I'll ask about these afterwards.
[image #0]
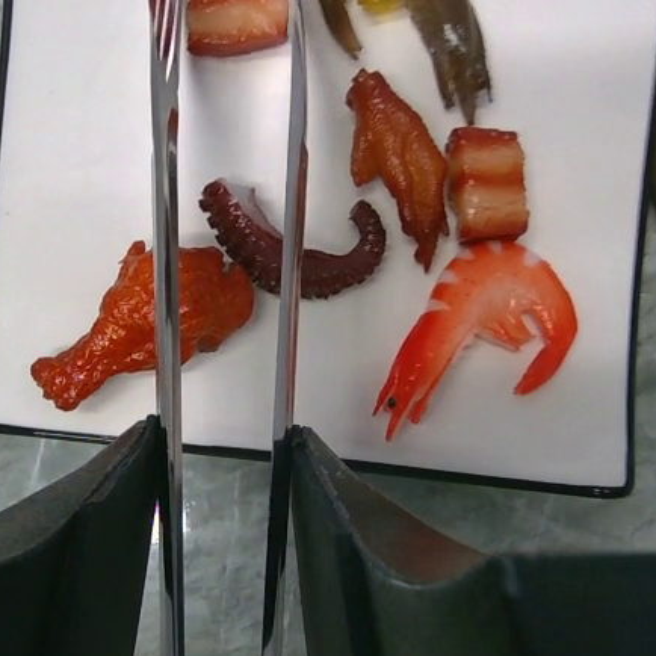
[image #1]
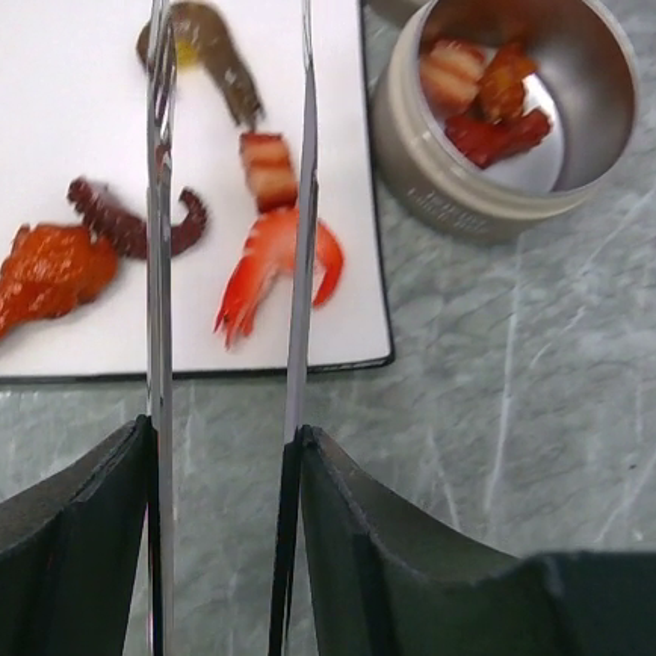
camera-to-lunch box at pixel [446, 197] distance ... 0.266 meters
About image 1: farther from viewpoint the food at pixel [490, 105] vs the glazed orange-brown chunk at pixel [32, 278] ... The food
